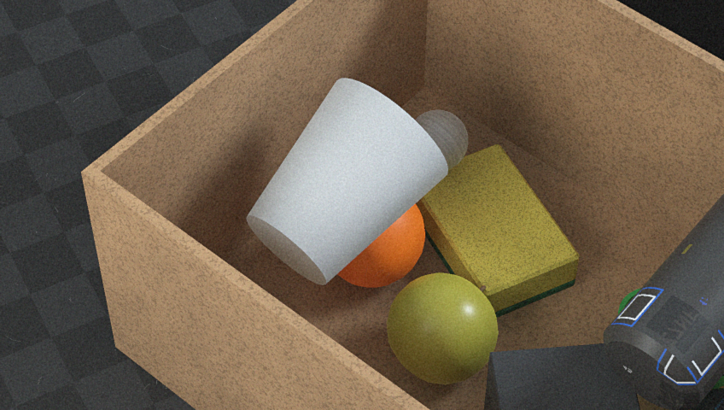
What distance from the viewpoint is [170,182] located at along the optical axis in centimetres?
100.5

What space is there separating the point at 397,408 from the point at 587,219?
32.2 cm

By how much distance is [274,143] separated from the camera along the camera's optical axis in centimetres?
107.9

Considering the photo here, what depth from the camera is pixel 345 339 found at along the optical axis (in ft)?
3.519

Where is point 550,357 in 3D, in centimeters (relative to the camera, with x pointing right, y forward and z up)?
(10.5, 96.2, -8.5)

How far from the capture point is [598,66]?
3.480 ft

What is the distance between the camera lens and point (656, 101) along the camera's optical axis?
104.4cm

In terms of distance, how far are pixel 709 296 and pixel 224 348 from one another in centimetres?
26.6

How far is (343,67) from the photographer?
3.602 feet

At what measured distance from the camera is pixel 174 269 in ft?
3.067

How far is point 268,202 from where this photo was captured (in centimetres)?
98.8

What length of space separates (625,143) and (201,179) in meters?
0.270

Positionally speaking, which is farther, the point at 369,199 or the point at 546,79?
the point at 546,79

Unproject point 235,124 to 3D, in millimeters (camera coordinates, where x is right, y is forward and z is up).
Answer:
(-76, 1029, 48)

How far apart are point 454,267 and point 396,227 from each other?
0.061 meters

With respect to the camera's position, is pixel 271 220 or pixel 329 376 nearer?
pixel 329 376

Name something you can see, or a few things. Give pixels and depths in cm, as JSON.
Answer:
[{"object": "sponge", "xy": [497, 232], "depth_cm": 108.6}]
